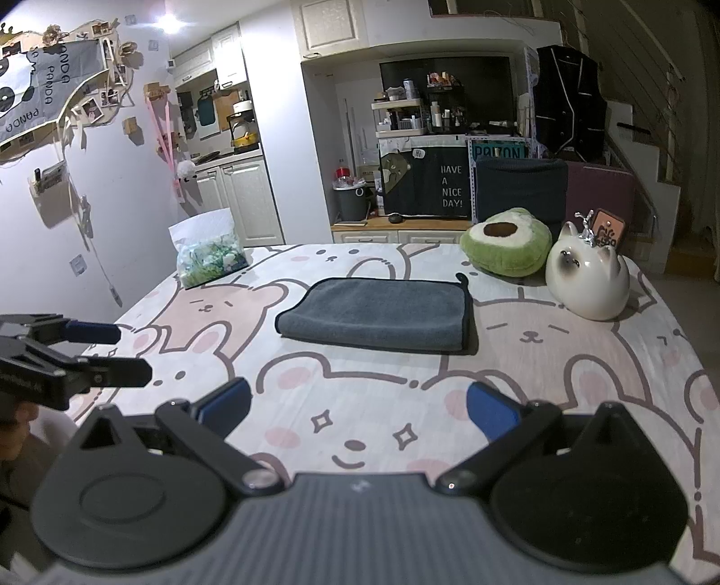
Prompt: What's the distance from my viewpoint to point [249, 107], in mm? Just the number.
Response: 2126

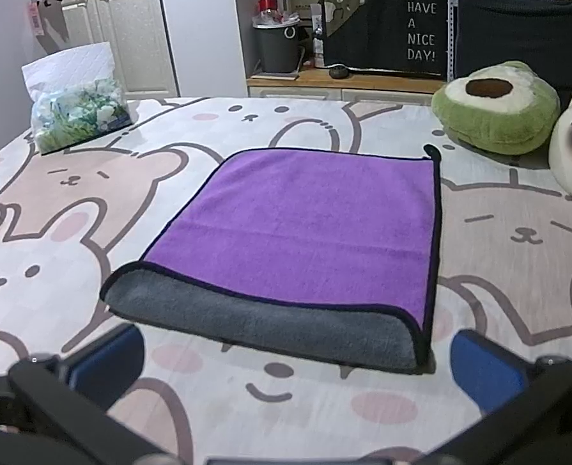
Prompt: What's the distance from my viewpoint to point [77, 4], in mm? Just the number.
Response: 2415

